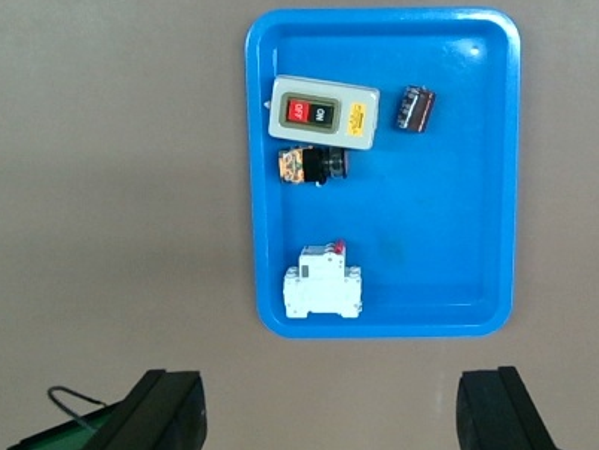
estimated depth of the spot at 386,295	0.625 m
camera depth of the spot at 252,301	0.648 m
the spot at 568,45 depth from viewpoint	0.537 m
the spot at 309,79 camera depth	0.539 m
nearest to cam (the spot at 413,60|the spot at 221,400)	the spot at 413,60
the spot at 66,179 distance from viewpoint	0.637 m
